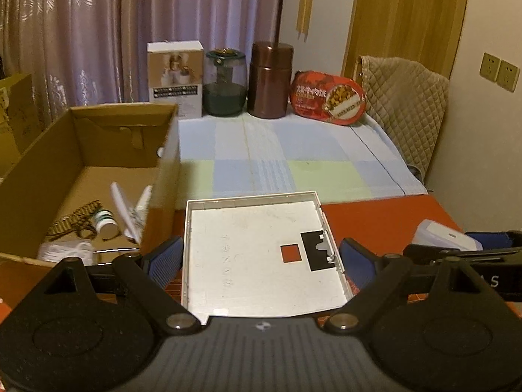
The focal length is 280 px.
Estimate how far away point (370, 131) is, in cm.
71.7
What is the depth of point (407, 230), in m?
0.426
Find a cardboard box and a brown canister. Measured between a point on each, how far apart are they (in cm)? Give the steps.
Cardboard box: at (175, 64), depth: about 58.7 cm
Brown canister: at (270, 66), depth: about 65.7 cm
Offset in the image plane: about 22.1 cm
Depth offset = 65.7 - 58.7 = 7.0 cm
Total distance = sqrt(offset in the image plane^2 + depth offset^2) = sqrt(22.1^2 + 7.0^2) = 23.2 cm
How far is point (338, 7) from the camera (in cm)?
77.8
